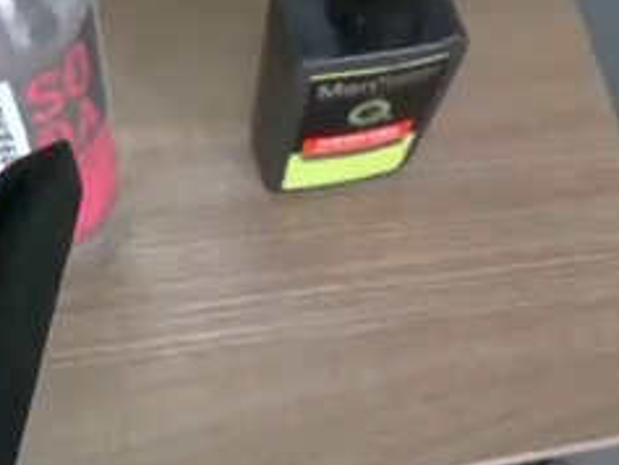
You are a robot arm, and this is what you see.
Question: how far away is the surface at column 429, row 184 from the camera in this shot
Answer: 15.0 inches

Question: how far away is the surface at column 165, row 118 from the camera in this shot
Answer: 14.6 inches

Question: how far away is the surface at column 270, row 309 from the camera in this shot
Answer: 13.6 inches

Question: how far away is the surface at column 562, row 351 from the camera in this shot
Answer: 14.1 inches

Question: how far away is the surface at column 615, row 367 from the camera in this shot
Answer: 14.1 inches

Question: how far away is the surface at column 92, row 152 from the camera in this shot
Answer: 10.3 inches

